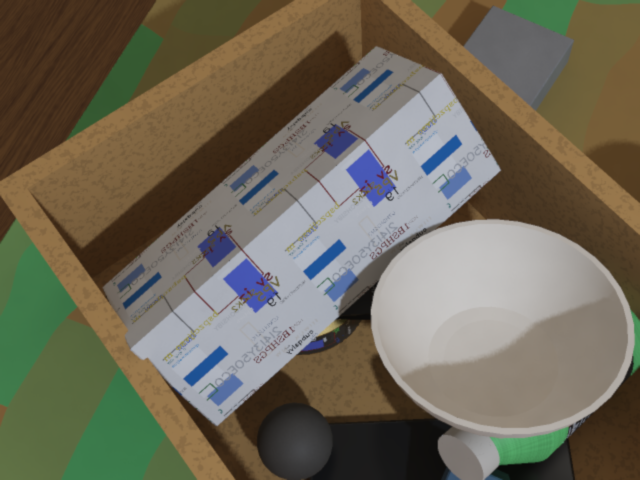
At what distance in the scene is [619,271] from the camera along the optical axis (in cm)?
49.0

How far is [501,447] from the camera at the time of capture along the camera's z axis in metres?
0.453

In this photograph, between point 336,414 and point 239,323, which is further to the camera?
point 336,414

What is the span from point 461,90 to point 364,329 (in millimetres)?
159

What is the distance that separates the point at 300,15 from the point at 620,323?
257mm

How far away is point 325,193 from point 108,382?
21.1 centimetres

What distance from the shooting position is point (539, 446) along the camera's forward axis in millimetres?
457

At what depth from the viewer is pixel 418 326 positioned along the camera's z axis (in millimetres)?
469

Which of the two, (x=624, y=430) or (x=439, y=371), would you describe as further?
(x=624, y=430)

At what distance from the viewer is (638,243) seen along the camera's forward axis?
0.457 m

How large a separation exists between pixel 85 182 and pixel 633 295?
316mm

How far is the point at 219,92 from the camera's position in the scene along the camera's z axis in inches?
21.07

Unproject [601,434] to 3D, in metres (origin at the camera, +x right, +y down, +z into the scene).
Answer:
(0.165, 0.114, 0.522)

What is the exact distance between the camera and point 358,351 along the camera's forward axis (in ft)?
1.823

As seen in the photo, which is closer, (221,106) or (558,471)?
(558,471)

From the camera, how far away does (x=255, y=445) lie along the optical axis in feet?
1.744

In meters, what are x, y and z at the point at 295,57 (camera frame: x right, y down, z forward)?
(-0.015, -0.114, 0.559)
